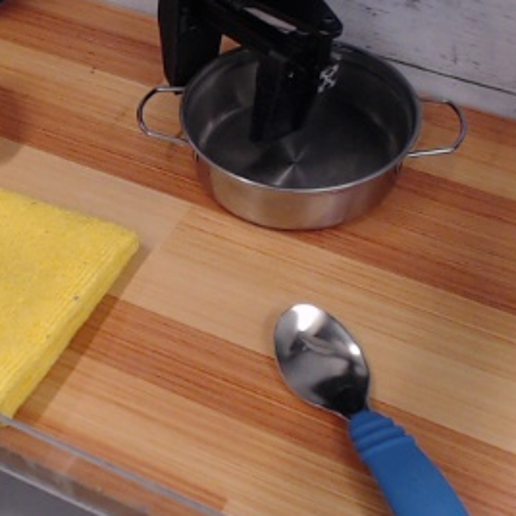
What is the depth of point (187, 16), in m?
0.514
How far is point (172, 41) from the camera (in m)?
0.517
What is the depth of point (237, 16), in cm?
49.4
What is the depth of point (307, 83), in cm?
47.4
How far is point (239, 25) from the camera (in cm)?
49.2
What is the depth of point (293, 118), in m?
0.507
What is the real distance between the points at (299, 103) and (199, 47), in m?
0.058
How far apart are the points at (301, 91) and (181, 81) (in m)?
0.064
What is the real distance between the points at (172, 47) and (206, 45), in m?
0.022
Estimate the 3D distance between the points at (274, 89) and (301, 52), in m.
0.019
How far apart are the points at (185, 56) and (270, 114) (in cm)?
6.4
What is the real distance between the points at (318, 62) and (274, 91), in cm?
2.2
